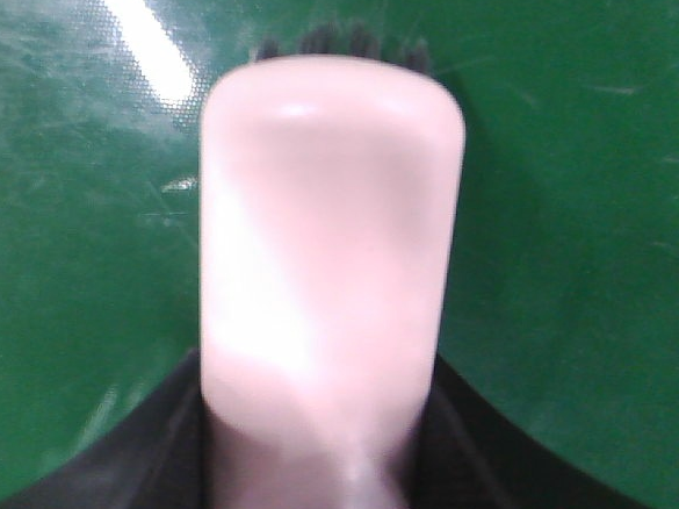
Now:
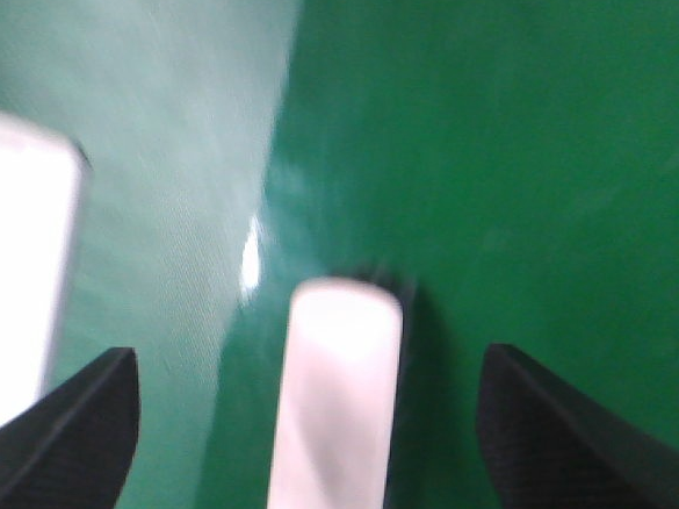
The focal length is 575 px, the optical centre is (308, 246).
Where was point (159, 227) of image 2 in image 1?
out of view
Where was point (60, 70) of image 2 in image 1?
out of view
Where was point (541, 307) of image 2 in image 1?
[450, 32]
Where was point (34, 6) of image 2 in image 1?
out of view
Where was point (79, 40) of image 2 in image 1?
out of view
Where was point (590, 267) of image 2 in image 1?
out of view
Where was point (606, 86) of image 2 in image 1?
out of view
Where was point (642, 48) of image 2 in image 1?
out of view
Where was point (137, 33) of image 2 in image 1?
out of view
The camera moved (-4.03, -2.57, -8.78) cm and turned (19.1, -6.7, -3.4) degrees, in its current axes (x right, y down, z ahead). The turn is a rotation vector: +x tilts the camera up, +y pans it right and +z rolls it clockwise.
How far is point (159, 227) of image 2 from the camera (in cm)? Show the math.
Same point in image 1: out of view, so can't triangulate
Depth ≈ 25.6 cm
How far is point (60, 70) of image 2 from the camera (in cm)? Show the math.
Same point in image 1: out of view, so can't triangulate
Depth ≈ 26.2 cm
